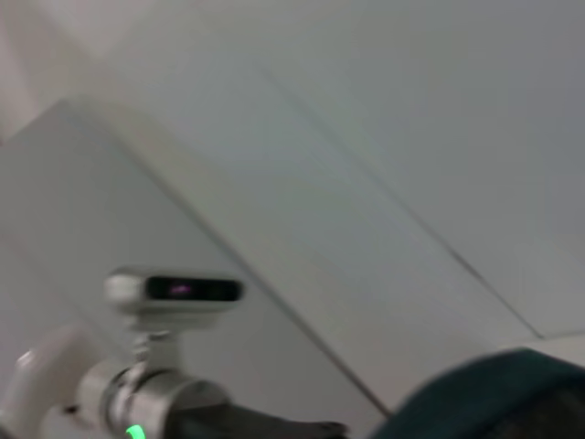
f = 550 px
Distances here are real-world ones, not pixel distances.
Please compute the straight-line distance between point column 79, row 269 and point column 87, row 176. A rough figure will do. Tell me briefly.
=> 0.2 m or so.
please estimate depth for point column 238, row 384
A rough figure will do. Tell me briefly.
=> 1.3 m, roughly.
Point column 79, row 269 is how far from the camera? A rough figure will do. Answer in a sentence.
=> I'd say 1.3 m.
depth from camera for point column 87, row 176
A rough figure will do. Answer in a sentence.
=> The depth is 1.3 m.
